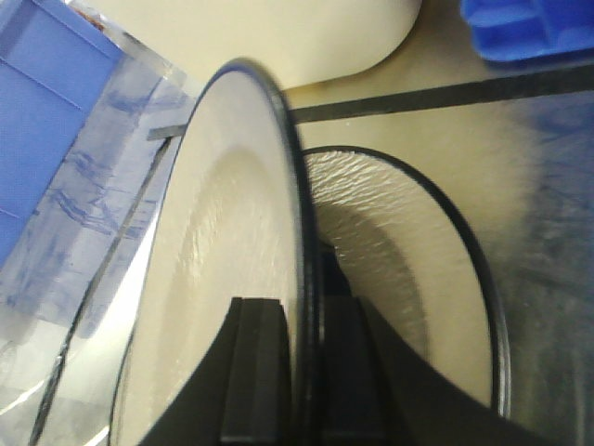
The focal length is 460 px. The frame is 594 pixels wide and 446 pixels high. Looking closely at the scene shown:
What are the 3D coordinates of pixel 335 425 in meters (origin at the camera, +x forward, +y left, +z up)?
(0.074, -0.006, -0.035)

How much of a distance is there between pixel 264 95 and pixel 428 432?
3.76 inches

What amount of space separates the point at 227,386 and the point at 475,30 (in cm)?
23.9

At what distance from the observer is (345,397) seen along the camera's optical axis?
81 mm

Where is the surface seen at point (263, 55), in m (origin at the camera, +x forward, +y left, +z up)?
(0.356, 0.025, 0.118)

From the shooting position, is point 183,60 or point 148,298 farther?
point 183,60

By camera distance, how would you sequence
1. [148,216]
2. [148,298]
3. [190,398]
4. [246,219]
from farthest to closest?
[148,216]
[148,298]
[246,219]
[190,398]

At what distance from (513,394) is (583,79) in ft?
0.509

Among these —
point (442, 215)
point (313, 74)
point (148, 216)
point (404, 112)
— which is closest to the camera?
point (442, 215)

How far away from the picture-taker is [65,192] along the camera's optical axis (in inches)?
26.98

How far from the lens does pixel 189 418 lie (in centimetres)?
7.4

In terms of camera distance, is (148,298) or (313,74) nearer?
(148,298)

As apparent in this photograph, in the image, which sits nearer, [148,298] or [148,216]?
[148,298]

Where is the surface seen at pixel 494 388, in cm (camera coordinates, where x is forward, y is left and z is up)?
(17.9, -7.7, -7.0)

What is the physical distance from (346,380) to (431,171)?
195 mm

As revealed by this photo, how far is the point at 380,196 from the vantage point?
0.809 feet

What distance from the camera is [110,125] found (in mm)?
683

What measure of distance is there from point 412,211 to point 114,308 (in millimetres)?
330

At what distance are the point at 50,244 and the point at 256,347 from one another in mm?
627

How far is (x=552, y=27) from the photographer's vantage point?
225mm

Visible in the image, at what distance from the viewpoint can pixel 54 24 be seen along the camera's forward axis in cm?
62.6

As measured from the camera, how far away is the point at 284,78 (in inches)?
14.93

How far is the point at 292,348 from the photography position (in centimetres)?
9.4
